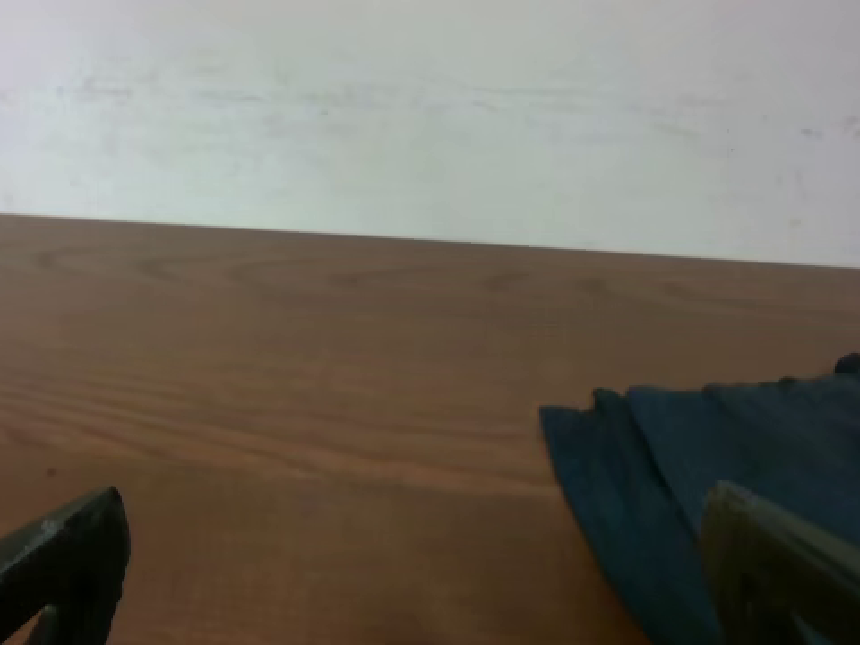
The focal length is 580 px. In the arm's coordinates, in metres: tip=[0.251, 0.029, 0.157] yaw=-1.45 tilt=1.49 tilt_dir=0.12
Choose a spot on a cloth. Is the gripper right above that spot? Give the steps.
Cloth: pixel (853, 445)
Where the gripper would land: below the image
Offset right in the image ≈ 0.253 m
Offset up in the image ≈ 0.190 m
Image right, in the arm's axes = (cos(yaw), sin(yaw)) = (cos(-1.45), sin(-1.45)) = (0.121, -0.993)
Image up, in the arm's axes = (-sin(yaw), cos(yaw)) = (0.993, 0.121)
Move = offset right · image right + offset up · image up = 0.253 · (0.121, -0.993) + 0.190 · (0.993, 0.121) = (0.219, -0.228) m
Target = tip + move = (0.251, 0.029) + (0.219, -0.228) = (0.470, -0.199) m
Length of the move = √(0.219² + (-0.228)²) = 0.316 m
Lined up (within 0.02 m)? 0.316 ≥ 0.02, so no
